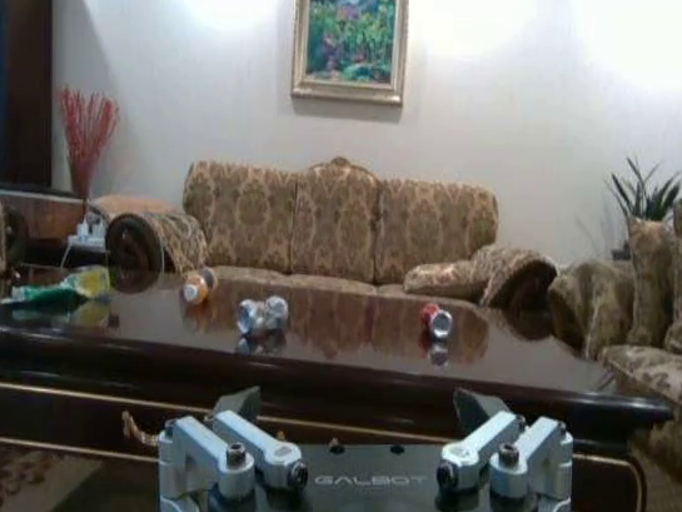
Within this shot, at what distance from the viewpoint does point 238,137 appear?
9.561ft

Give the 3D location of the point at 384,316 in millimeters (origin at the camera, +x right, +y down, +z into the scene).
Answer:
(132, 135, 1221)

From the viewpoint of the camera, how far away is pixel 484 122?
281.3 cm

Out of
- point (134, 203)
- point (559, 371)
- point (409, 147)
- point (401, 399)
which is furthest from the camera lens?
point (409, 147)

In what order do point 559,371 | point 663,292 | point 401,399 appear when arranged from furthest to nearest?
point 663,292 > point 559,371 > point 401,399

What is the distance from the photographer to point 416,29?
2.804 metres

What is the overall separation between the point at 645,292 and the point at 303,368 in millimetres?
1401

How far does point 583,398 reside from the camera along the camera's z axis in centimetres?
75.3

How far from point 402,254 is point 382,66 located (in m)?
1.041

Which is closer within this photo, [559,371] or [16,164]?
[559,371]

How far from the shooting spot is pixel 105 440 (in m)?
0.842

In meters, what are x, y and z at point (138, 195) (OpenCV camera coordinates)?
(-1.487, -0.331, 2.954)

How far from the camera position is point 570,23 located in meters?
2.740

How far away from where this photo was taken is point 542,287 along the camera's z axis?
6.251 ft

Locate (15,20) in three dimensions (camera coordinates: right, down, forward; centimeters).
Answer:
(-212.0, -114.8, 262.3)

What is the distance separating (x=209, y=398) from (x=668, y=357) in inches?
55.76

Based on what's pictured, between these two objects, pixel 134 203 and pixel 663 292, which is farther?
pixel 134 203

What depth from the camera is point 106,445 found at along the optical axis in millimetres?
841

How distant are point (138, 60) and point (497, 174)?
8.620 ft

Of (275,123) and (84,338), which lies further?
(275,123)

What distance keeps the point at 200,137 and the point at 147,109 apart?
0.423 m

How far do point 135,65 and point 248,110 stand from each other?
85.9 centimetres

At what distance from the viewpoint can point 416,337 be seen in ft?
3.366
